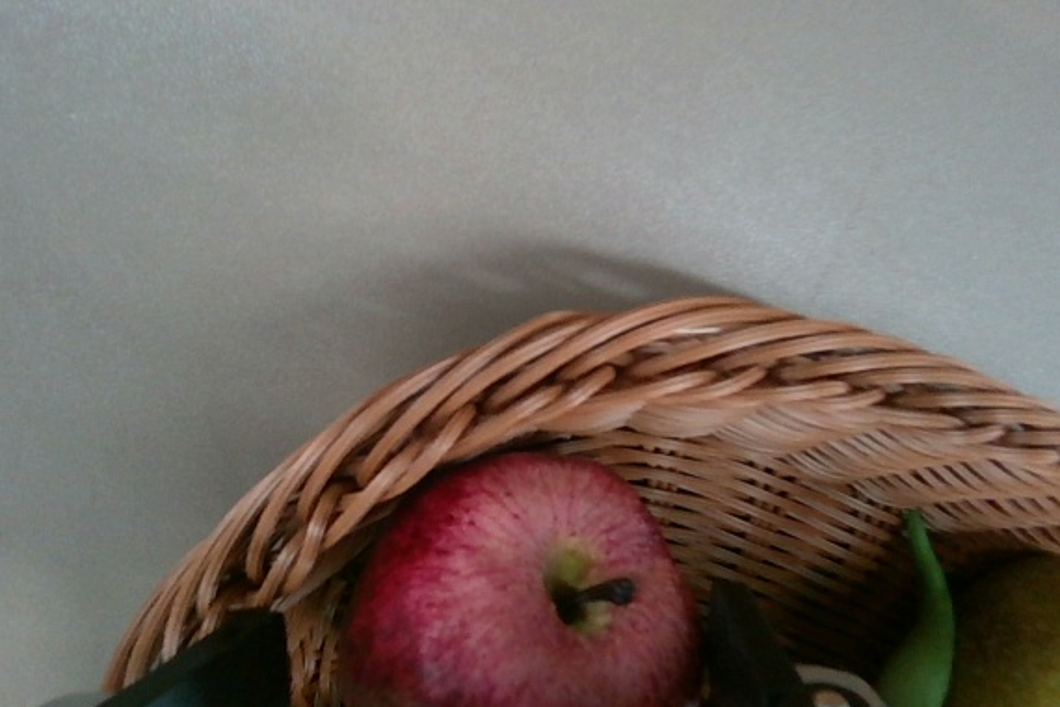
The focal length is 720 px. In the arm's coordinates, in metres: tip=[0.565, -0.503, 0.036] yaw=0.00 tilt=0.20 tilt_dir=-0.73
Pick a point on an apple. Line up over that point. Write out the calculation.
Apple: pixel (519, 622)
Spot straight below the gripper: (496, 622)
Error right in the picture ≈ 0.002 m
Error up in the picture ≈ 0.024 m
Picture right, in the arm's axes = (cos(yaw), sin(yaw)) = (cos(0.00), sin(0.00)) = (1.000, 0.000)
Picture up, in the arm's axes = (-sin(yaw), cos(yaw)) = (0.000, 1.000)
Move = error right × picture right + error up × picture up = 0.002 × (1.000, 0.000) + 0.024 × (0.000, 1.000) = (0.002, 0.024) m
Goal = tip + move = (0.565, -0.503) + (0.002, 0.024) = (0.567, -0.479) m
Distance to move = √(0.002² + 0.024²) = 0.024 m
Lined up already (within 0.02 m)? 0.024 ≥ 0.02, so no
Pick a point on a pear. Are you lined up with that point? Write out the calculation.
Pear: pixel (1057, 642)
Spot straight below the gripper: (496, 622)
Error right in the picture ≈ 0.129 m
Error up in the picture ≈ -0.008 m
Picture right, in the arm's axes = (cos(yaw), sin(yaw)) = (cos(0.00), sin(0.00)) = (1.000, 0.000)
Picture up, in the arm's axes = (-sin(yaw), cos(yaw)) = (0.000, 1.000)
Move = error right × picture right + error up × picture up = 0.129 × (1.000, 0.000) + (-0.008) × (0.000, 1.000) = (0.129, -0.008) m
Goal = tip + move = (0.565, -0.503) + (0.129, -0.008) = (0.694, -0.511) m
Distance to move = √(0.129² + (-0.008)²) = 0.129 m
Lined up (within 0.02 m)? 0.129 ≥ 0.02, so no
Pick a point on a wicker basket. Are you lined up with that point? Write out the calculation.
Wicker basket: pixel (685, 371)
Spot straight below the gripper: (496, 622)
Error right in the picture ≈ 0.036 m
Error up in the picture ≈ 0.063 m
Picture right, in the arm's axes = (cos(yaw), sin(yaw)) = (cos(0.00), sin(0.00)) = (1.000, 0.000)
Picture up, in the arm's axes = (-sin(yaw), cos(yaw)) = (0.000, 1.000)
Move = error right × picture right + error up × picture up = 0.036 × (1.000, 0.000) + 0.063 × (0.000, 1.000) = (0.036, 0.063) m
Goal = tip + move = (0.565, -0.503) + (0.036, 0.063) = (0.601, -0.440) m
Distance to move = √(0.036² + 0.063²) = 0.073 m
Lined up (within 0.02 m)? 0.073 ≥ 0.02, so no
